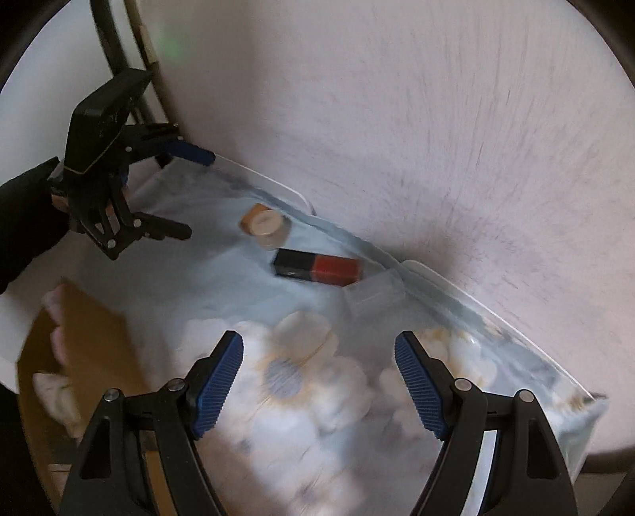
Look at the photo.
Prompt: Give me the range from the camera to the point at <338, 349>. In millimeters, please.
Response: 177

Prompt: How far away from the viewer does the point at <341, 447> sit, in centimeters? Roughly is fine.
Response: 14

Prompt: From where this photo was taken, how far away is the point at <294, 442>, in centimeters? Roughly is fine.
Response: 14

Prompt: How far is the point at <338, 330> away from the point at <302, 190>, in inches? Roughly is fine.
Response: 5

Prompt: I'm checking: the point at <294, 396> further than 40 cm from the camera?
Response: no

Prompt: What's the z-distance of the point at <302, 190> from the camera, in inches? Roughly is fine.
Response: 8

